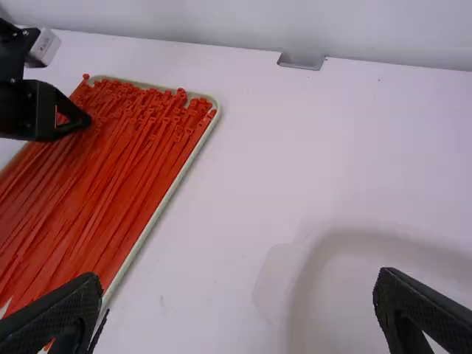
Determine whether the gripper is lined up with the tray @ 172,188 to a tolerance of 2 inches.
no
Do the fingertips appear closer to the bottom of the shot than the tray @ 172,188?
Yes.
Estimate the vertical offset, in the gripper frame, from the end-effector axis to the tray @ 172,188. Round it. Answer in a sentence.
For the arm to point straight at the tray @ 172,188, its up/down shift in the end effector's frame is 3 inches down.
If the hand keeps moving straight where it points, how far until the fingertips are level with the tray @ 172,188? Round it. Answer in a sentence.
In the gripper's forward direction, the gap from the tips to the tray @ 172,188 measures 9 inches.
